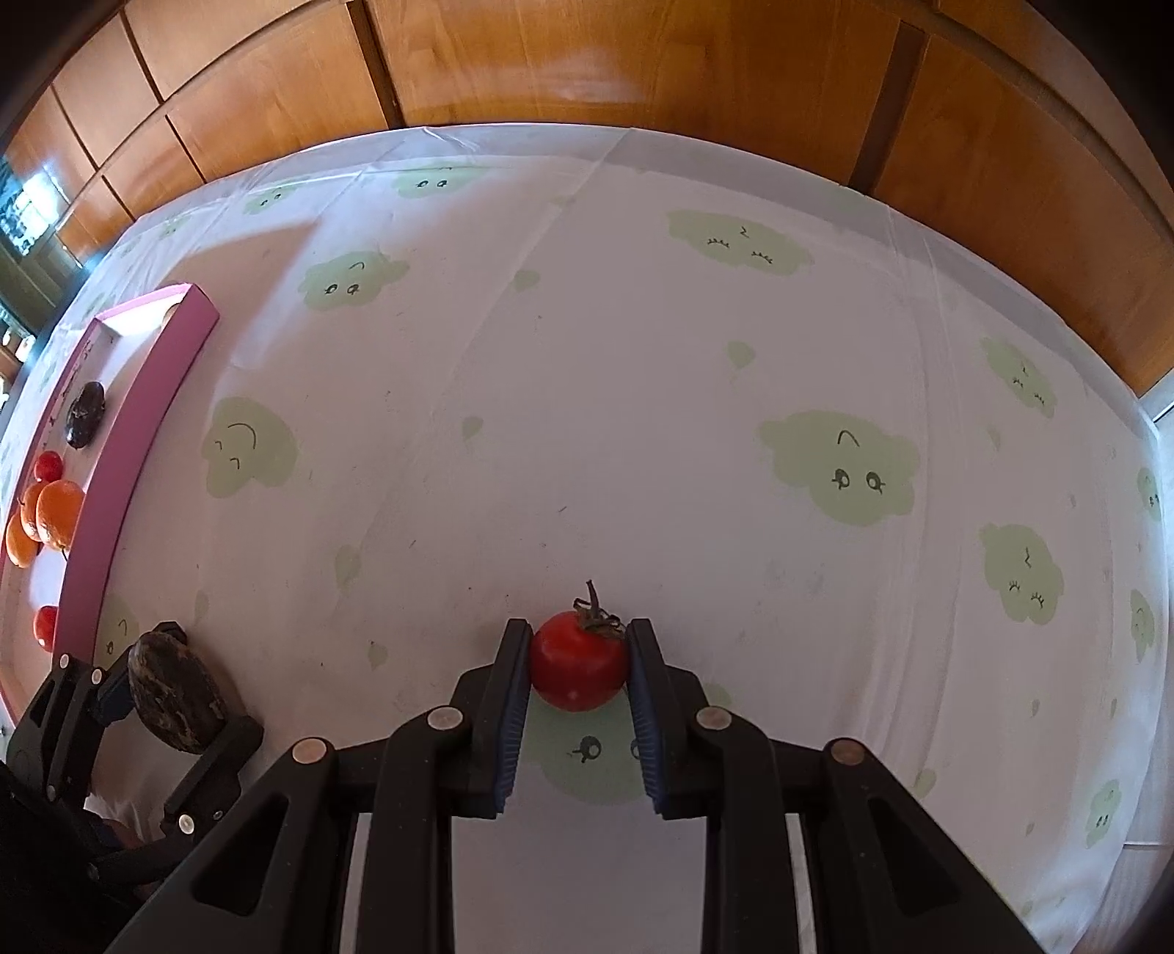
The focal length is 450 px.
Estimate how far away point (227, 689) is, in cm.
11.9
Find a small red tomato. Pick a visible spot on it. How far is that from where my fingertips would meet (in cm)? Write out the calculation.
Where the fingertips would meet: at (581, 635), depth ~ 12.9 cm
Small red tomato: at (580, 647), depth ~ 10.6 cm
Forward = object depth - fingertip depth = 10.6 - 12.9 = -2.3 cm
Right of the fingertips ~ 0.0 cm
Down from the fingertips ~ -0.4 cm
Distance = sqrt(forward**2 + right**2 + down**2) = sqrt((-2.3)**2 + 0.0**2 + (-0.4)**2) = 2.3 cm
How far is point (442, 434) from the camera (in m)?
0.148
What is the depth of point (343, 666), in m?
0.123
